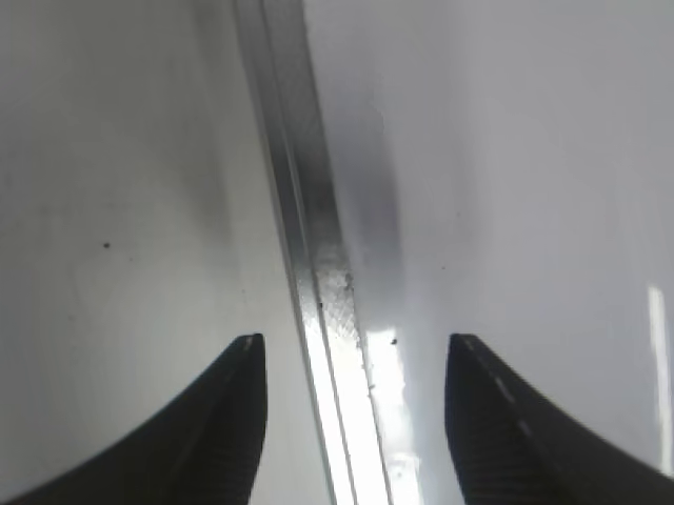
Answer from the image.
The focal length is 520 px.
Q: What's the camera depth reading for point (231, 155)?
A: about 15.7 centimetres
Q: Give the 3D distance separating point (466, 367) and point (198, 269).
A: about 9.3 centimetres
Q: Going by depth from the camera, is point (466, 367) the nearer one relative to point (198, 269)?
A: yes
